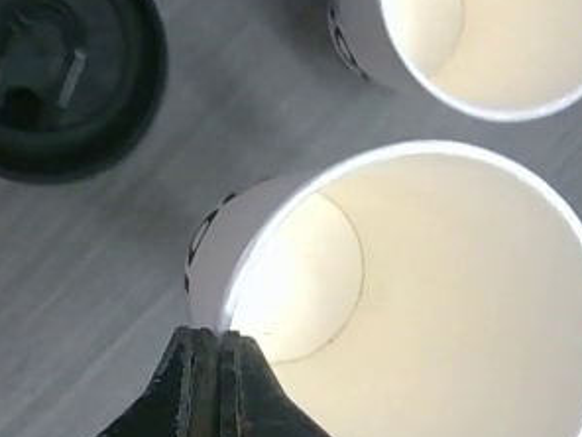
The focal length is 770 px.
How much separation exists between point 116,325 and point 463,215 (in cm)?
20.2

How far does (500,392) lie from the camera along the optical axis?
0.19 metres

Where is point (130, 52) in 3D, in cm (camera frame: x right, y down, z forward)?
(-5.5, -5.7, 26.4)

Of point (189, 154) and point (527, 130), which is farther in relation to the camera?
point (527, 130)

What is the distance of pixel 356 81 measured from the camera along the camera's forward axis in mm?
352

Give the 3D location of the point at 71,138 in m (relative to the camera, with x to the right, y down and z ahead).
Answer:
(-0.075, -0.027, 0.259)

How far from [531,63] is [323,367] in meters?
0.13

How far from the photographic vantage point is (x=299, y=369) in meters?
0.25

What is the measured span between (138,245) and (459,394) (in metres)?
0.18

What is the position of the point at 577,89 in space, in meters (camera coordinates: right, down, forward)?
(0.090, -0.040, 0.251)

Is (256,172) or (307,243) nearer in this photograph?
(307,243)

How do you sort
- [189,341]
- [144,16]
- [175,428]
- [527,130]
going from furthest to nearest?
[527,130]
[144,16]
[189,341]
[175,428]

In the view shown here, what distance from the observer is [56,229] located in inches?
13.08

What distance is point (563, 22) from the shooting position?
0.877 ft

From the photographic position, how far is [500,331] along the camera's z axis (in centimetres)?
19.3

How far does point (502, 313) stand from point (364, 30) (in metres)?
0.12

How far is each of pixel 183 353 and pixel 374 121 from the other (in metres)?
0.25

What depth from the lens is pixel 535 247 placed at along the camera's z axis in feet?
0.58

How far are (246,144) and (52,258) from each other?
0.327ft

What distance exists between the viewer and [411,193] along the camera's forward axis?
0.651 ft

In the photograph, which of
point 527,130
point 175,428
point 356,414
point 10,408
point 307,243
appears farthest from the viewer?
point 527,130

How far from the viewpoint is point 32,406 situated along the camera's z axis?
0.34m

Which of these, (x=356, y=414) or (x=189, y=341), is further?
(x=356, y=414)
